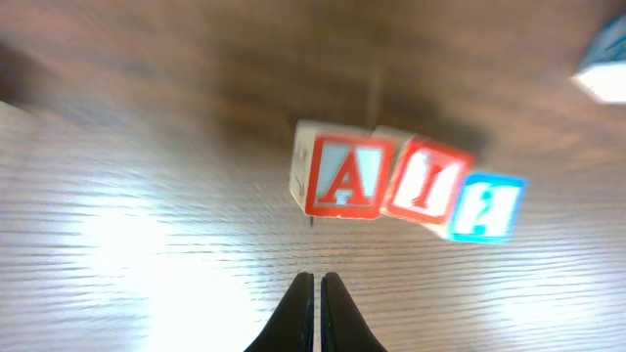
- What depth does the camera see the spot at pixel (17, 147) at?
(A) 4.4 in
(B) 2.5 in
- (A) 4.4 in
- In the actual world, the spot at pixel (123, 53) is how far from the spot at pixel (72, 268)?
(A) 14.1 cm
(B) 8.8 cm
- (B) 8.8 cm
